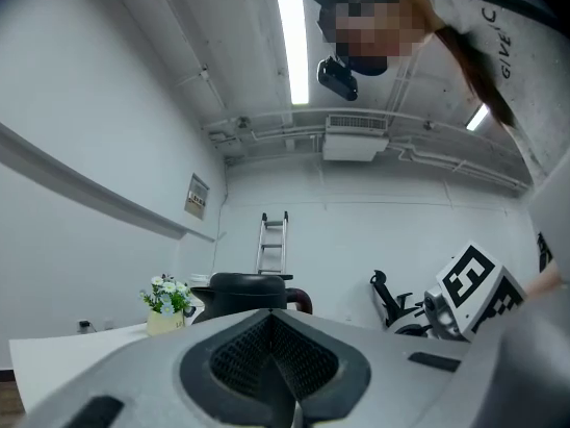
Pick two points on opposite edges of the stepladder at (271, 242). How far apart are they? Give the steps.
Physical size: about 40.5 cm
Edge pixels: (258, 242), (285, 243)
Size in pixels = sqrt((285 - 258)^2 + (243 - 242)^2) = 27 px
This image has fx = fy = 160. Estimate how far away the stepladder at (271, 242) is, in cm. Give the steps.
Distance from the camera = focal length * physical size / size in pixels = 160 * 40.5 / 27 = 240.0 cm
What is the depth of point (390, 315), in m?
1.529
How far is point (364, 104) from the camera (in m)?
1.787
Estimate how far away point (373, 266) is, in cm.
208.9
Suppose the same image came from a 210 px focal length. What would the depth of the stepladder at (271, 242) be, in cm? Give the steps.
Distance from the camera = focal length * physical size / size in pixels = 210 * 40.5 / 27 = 315.0 cm
